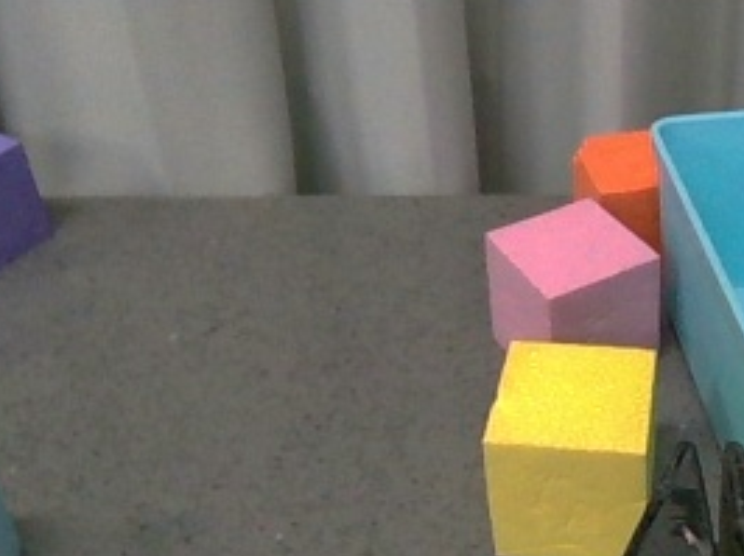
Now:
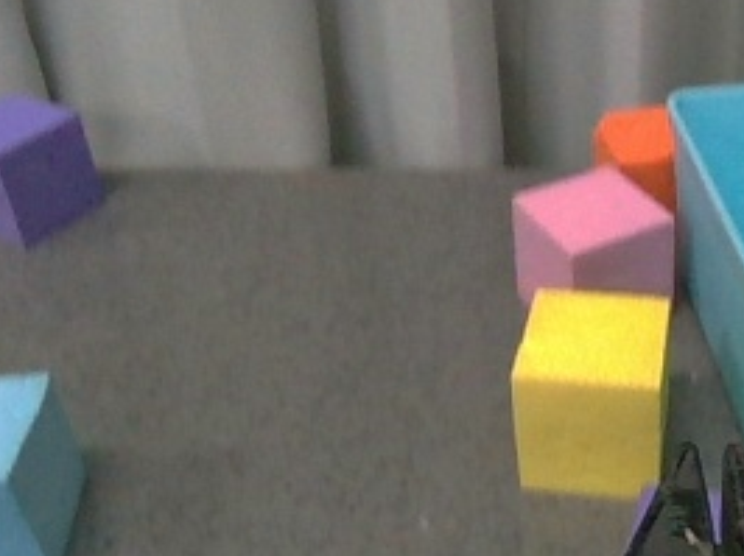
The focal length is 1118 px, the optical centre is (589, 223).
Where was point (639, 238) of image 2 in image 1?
[622, 279]
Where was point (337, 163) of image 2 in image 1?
[301, 191]
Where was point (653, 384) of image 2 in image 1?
[638, 447]
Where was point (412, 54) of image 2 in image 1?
[379, 75]
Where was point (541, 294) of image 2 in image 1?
[516, 346]
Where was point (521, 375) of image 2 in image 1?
[495, 440]
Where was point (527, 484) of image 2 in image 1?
[502, 554]
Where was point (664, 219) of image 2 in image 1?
[648, 257]
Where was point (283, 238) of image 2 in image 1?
[243, 274]
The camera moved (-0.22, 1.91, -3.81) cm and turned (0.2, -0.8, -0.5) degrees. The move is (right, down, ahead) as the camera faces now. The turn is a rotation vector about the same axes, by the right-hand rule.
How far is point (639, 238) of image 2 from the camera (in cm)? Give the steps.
In image 1: (622, 279)
Lens distortion: small
Without the rotation = (622, 279) rotated by (-0.2, 0.8, 0.5) degrees = (637, 283)
Parallax in y = 283 - 238 = 45 px
Pixels from centre = 283 - 223 = 60 px
Depth = (focal length * move down - pixels from centre * move ahead) / parallax = (1118 * 1.91 - 60 * (-3.81)) / 45 = (2135.38 - (-228.6)) / 45 = 2363.98 / 45 = 52.5 cm
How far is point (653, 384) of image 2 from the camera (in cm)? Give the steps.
In image 1: (638, 447)
Lens distortion: small
Without the rotation = (638, 447) rotated by (-0.2, 0.8, 0.5) degrees = (652, 452)
Parallax in y = 452 - 384 = 68 px
Pixels from centre = 452 - 223 = 229 px
Depth = (focal length * move down - pixels from centre * move ahead) / parallax = (1118 * 1.91 - 229 * (-3.81)) / 68 = (2135.38 - (-872.49)) / 68 = 3007.87 / 68 = 44.2 cm
